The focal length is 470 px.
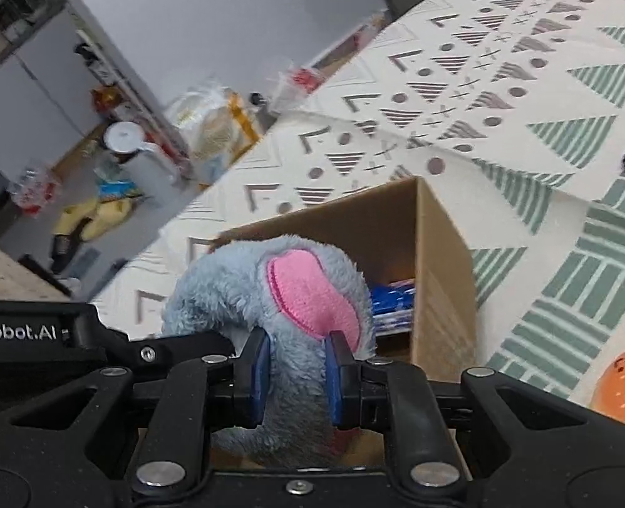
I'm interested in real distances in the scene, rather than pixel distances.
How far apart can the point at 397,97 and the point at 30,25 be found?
2.370m

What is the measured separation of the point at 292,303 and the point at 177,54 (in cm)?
136.1

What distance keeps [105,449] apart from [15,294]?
2.738 feet

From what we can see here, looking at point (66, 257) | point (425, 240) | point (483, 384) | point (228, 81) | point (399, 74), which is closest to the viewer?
point (483, 384)

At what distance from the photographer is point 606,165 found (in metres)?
0.294

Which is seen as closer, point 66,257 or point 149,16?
point 149,16

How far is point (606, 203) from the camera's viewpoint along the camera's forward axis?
269 mm

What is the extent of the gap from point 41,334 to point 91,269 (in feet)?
5.103

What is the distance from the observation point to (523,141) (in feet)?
1.170

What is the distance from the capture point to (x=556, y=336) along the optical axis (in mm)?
243

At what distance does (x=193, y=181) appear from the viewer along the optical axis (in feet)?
5.135

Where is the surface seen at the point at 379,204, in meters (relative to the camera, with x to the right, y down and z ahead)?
(0.039, -0.028, 0.267)

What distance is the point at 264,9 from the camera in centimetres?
136.9

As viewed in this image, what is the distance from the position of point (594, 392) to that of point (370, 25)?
63.03 inches

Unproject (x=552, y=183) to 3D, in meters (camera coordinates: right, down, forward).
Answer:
(0.172, -0.048, 0.301)

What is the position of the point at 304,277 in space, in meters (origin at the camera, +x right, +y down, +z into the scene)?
(-0.003, 0.007, 0.149)

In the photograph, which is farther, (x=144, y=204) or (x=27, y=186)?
(x=27, y=186)

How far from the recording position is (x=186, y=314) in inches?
6.24

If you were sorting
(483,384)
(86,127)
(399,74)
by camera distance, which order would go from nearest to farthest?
(483,384)
(399,74)
(86,127)

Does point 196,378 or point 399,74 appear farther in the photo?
point 399,74

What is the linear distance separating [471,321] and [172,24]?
132.8 centimetres

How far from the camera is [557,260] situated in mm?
274

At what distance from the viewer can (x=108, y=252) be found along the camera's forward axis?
1.538 m
